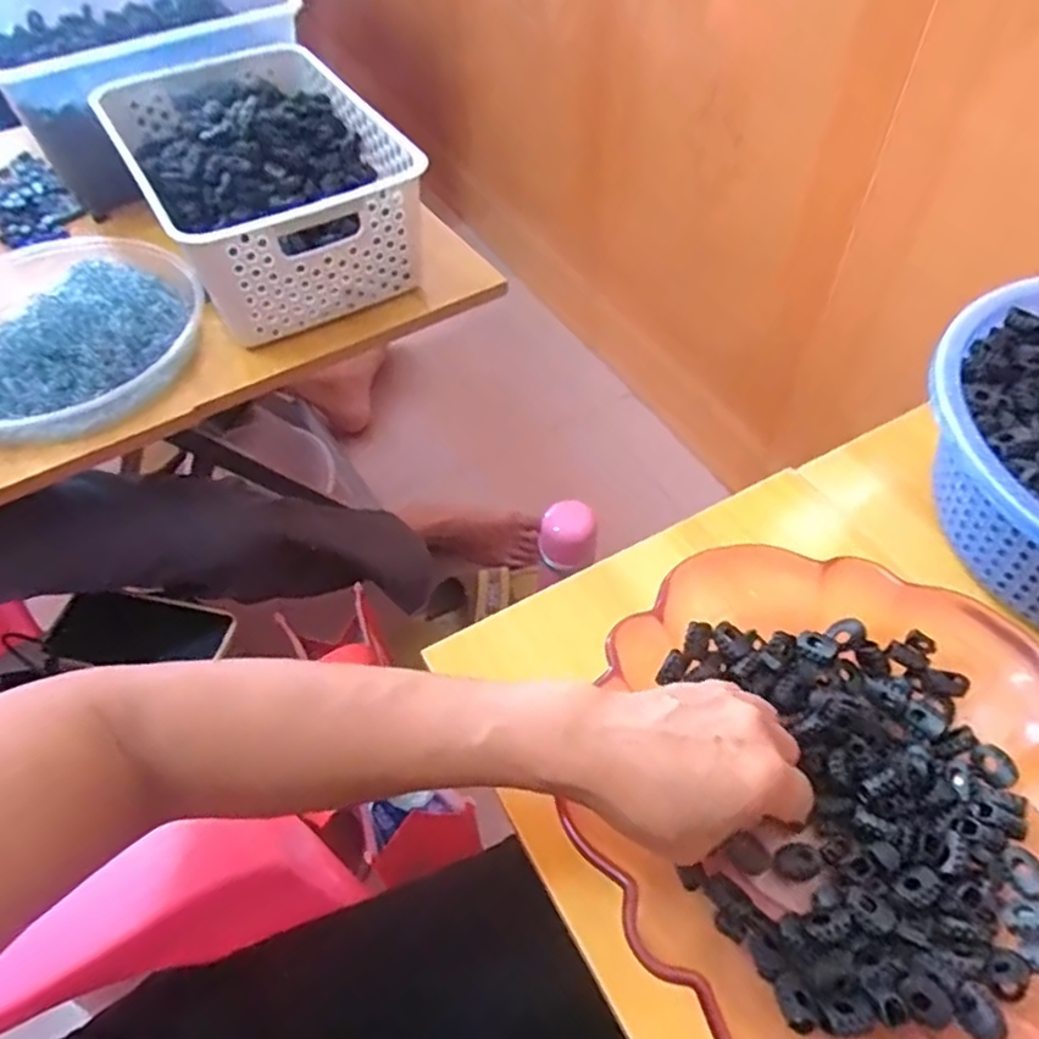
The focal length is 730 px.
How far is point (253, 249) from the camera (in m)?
0.602
